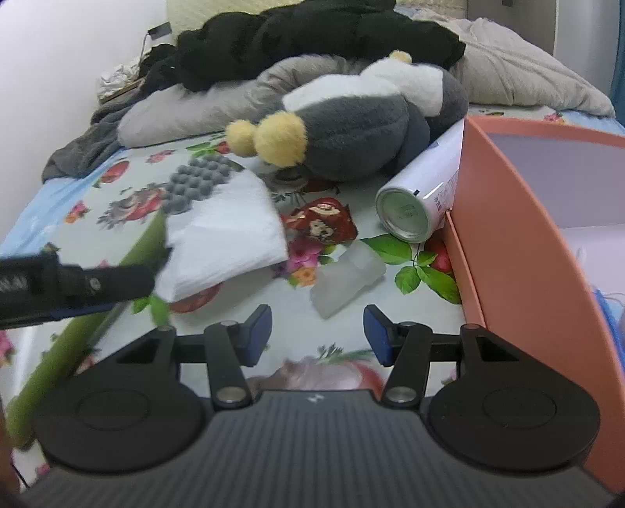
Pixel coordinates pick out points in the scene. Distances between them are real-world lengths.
The distance of the spot at 509,211 from the spot at 384,211 is about 13.7 cm.
Looking through the camera, the spot at 509,211 is about 12.6 cm away.
The spot at 421,377 and the spot at 359,330 sit about 14.1 cm from each other.
As far as I can tell, the spot at 518,156 is 17.8 cm from the camera.
The range from the camera to the spot at 421,377 is 6.7 cm.
The spot at 429,107 appears at a camera distance of 29.7 cm.
The camera's distance to the spot at 373,230 comes out to 27.3 cm.
